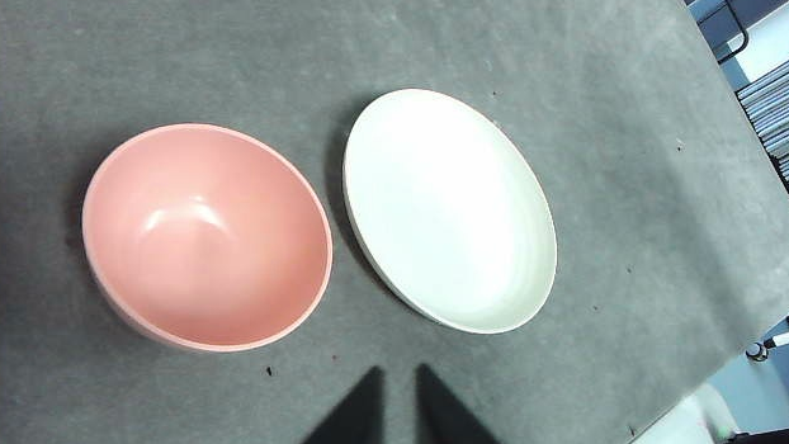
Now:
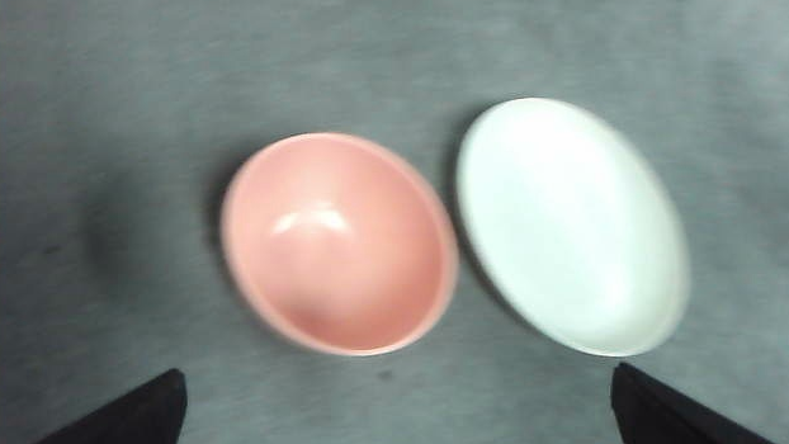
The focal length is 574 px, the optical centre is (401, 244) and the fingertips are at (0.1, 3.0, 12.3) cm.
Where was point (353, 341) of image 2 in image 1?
[229, 337]
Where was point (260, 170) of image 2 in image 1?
[125, 163]
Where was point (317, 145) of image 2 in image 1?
[190, 136]
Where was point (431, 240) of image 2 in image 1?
[313, 231]
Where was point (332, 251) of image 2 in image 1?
[209, 247]
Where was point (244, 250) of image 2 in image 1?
[106, 250]
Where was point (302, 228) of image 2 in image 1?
[174, 224]
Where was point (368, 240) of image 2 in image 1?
[247, 234]
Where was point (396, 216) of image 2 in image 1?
[277, 208]
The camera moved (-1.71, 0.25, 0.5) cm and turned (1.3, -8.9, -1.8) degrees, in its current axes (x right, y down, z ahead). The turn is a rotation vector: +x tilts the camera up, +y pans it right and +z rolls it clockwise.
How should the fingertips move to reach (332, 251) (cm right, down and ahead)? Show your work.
In image 1: (209, 247)
Lens distortion: small
Corrected for the turn = (209, 247) rotated by (-1.3, 8.9, 1.8) degrees = (304, 255)
Disparity in x = 304 - 332 = -28 px
Pixels from centre = 304 - 401 = -97 px
Depth = (focal length · move right - pixels from centre · move ahead) / disparity = (574 · (-1.71) - (-97) · 0.5) / (-28) = (-981.54 - (-48.5)) / (-28) = -933.04 / (-28) = 33.3 cm
Right of the camera = (x - centre x) · depth / focal length = (332 - 401) · 33.3 / 574 = -4.0 cm
Down from the camera = (y - centre y) · depth / focal length = (251 - 244) · 33.3 / 574 = 0.4 cm
From the fingertips = (right, down, depth) - fingertips = (-4.0, 0.4, 33.3) - (0.1, 3.0, 12.3) = (-4.1, -2.6, 21.0) cm
Between the fingers? no
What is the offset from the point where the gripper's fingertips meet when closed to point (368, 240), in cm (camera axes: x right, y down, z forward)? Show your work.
In image 1: (247, 234)
Lens distortion: small
Corrected for the turn = (247, 234) rotated by (-1.3, 8.9, 1.8) degrees = (340, 244)
Disparity in x = 340 - 368 = -28 px
Pixels from centre = 340 - 401 = -61 px
Depth = (focal length · move right - pixels from centre · move ahead) / disparity = (574 · (-1.71) - (-61) · 0.5) / (-28) = (-981.54 - (-30.5)) / (-28) = -951.04 / (-28) = 34.0 cm
Right of the camera = (x - centre x) · depth / focal length = (368 - 401) · 34.0 / 574 = -2.0 cm
Down from the camera = (y - centre y) · depth / focal length = (240 - 244) · 34.0 / 574 = -0.2 cm
From the fingertips = (right, down, depth) - fingertips = (-2.0, -0.2, 34.0) - (0.1, 3.0, 12.3) = (-2.1, -3.2, 21.7) cm
Between the fingers? no
